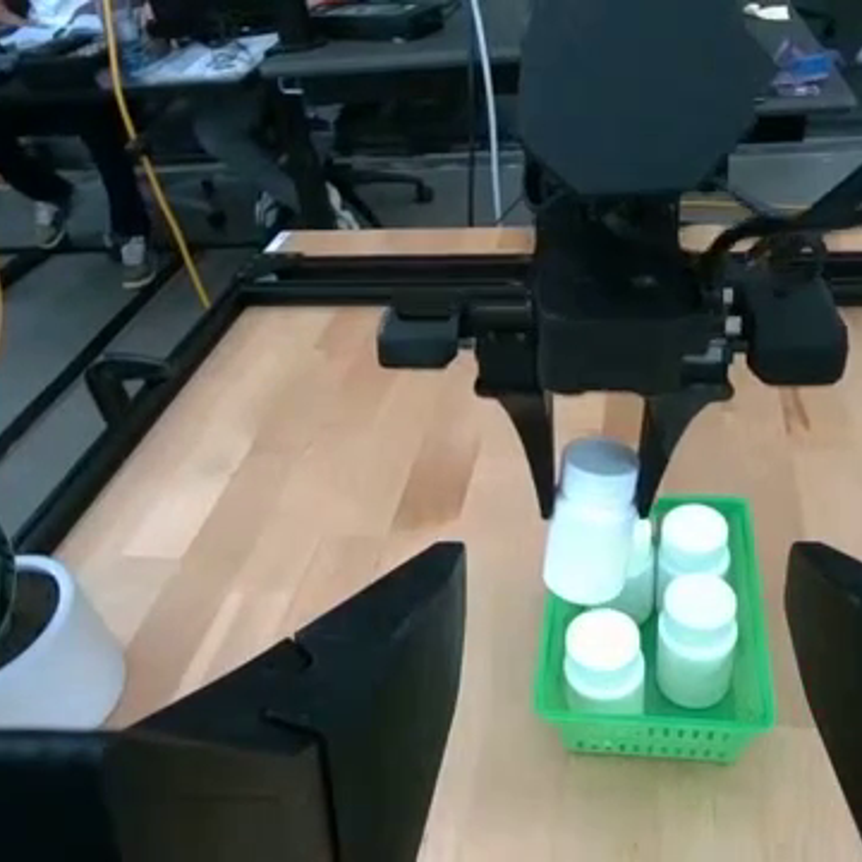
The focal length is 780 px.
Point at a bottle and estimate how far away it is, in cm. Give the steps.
Position in the image: (697, 621)
Endpoints: (657, 641), (736, 641)
Apparent size = 736 - 657 = 79 px
Actual size ≈ 3.9 cm
Distance from the camera = focal length × actual size / apparent size = 780 × 3.9 / 79 = 38.5 cm
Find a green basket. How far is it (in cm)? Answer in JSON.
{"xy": [686, 733], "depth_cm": 37.3}
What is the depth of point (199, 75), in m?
1.91
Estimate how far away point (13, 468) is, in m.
2.16
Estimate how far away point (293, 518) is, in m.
0.56
